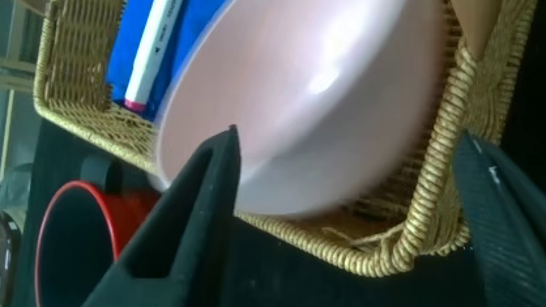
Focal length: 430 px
1. If you measured straight from the spot at <65, 67> to the spot at <503, 246> with a ruler, what would you get? In cm, please. Reply in plain English.
About 42.5 centimeters, straight-line.
2. Tell me the distance from the viewpoint to the spot at <520, 258>. In cm, please. Reply in plain English.
8.2 centimeters.
3. Please tell me the depth of the spot at <267, 224> as seen from the camera. In cm, please. Reply in plain English.
19.8 centimeters.
4. Is it the case that the spot at <503, 246> is closer to the camera than the spot at <65, 67>? True or false?
True
5. Check whether the distance from the camera to the spot at <1, 250> is below 70 centimeters. True or false?
False
6. How much distance separates the camera from the spot at <337, 167>? In cm, please. Reply in plain English.
15.1 centimeters.
7. Calculate the distance from the spot at <163, 290> to the spot at <337, 167>. In cm, please. Reply in plain English.
They're about 8.7 centimeters apart.
